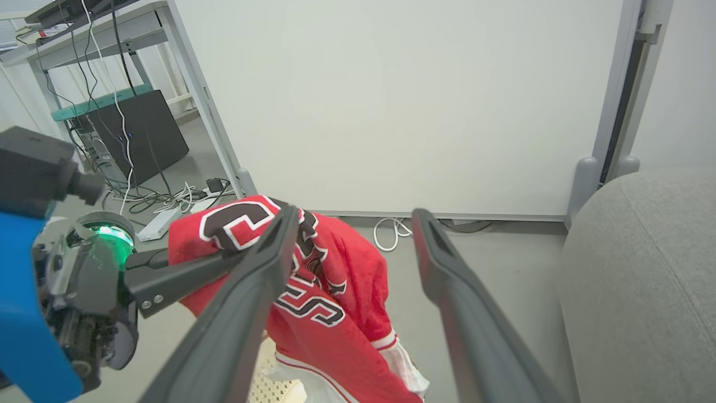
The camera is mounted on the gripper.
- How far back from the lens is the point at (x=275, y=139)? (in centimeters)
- 85.5 centimeters
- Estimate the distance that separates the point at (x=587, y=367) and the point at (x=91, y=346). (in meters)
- 0.488 meters
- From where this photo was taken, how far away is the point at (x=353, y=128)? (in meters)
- 0.762 meters
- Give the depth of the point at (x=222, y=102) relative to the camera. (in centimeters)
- 83.6 centimeters
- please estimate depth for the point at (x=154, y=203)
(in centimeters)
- 145.0 centimeters
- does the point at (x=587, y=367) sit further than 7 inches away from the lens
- yes
